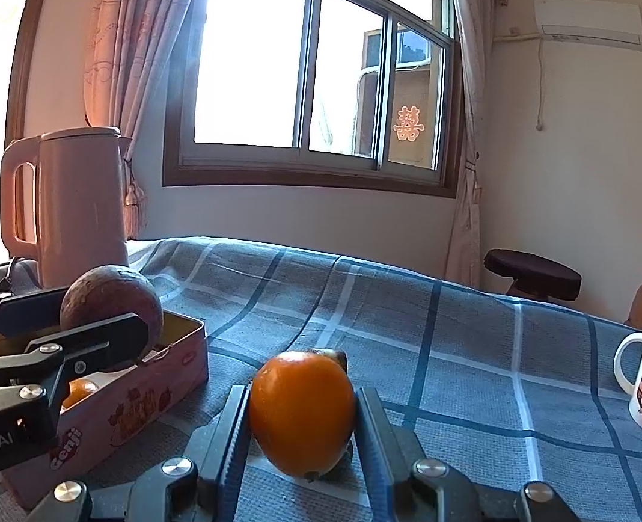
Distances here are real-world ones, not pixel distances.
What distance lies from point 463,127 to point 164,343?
2346 millimetres

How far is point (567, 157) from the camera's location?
6.328 ft

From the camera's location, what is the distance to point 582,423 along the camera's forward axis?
0.838 ft

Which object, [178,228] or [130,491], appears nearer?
[130,491]

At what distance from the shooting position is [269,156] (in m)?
1.457

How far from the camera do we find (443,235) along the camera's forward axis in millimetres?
2329

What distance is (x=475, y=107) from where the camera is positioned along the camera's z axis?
2.064 meters

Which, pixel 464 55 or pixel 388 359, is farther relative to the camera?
pixel 464 55

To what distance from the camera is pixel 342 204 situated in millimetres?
1699

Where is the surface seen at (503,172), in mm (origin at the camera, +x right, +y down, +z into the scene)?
(1256, -631, 2281)

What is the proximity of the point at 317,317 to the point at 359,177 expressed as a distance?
4.629 ft

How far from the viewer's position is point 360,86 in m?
1.753

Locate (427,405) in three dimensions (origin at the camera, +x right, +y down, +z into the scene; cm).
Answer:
(9.1, 11.8, 28.4)

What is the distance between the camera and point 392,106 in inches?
72.14

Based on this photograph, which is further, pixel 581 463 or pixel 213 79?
pixel 213 79

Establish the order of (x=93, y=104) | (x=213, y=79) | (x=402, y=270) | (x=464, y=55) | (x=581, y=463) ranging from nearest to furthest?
(x=581, y=463) → (x=402, y=270) → (x=93, y=104) → (x=213, y=79) → (x=464, y=55)

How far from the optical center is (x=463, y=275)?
232.0cm

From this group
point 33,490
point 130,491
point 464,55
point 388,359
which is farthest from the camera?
point 464,55

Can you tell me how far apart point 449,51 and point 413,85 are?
1.358 ft

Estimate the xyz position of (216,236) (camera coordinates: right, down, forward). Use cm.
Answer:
(-38.6, -9.7, 132.9)

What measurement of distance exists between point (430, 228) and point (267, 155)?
119.9 centimetres

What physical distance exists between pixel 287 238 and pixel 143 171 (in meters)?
0.670

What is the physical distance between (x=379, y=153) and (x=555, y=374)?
1.697m
